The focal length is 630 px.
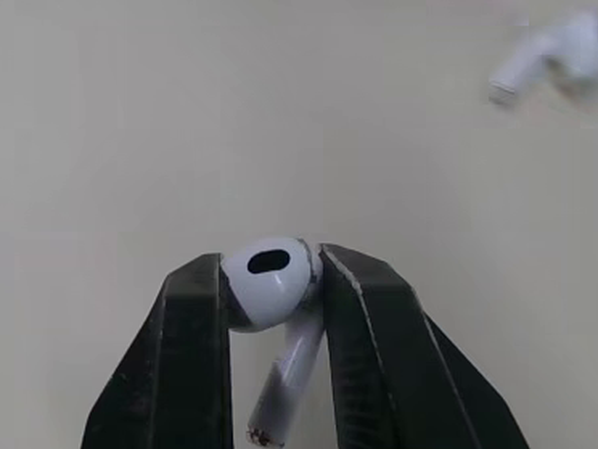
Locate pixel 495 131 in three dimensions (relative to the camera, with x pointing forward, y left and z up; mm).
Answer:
(155, -46, 22)

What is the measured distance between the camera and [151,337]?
0.243ft

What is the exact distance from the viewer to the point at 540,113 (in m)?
0.158

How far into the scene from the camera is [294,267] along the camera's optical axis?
0.294ft

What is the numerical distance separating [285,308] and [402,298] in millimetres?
19

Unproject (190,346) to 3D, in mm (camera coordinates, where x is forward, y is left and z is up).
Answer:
(71, 12, -14)

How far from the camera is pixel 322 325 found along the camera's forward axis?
3.96 inches

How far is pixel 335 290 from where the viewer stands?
93 millimetres

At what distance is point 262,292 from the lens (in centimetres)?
8.7

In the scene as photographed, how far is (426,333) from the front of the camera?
7.4 centimetres

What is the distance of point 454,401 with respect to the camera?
6.7 centimetres

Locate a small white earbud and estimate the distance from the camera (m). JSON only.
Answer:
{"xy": [269, 269], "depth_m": 0.088}
